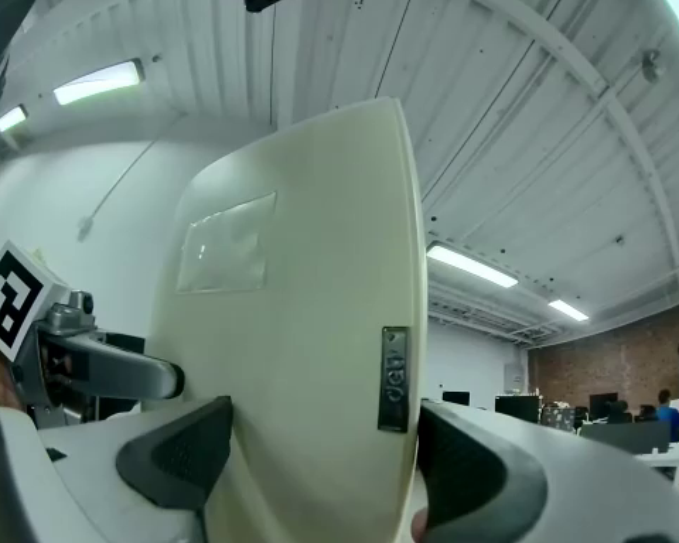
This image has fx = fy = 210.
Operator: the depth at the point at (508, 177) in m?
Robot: 1.74
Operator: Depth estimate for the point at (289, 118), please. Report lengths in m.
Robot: 1.36
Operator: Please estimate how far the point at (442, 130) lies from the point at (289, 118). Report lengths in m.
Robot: 1.24
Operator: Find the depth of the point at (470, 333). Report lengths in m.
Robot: 4.96
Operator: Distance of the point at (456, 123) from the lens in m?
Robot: 1.49
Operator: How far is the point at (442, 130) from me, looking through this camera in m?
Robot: 1.57
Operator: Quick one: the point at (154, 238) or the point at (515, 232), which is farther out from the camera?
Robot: point at (515, 232)
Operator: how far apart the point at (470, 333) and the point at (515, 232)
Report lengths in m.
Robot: 3.58
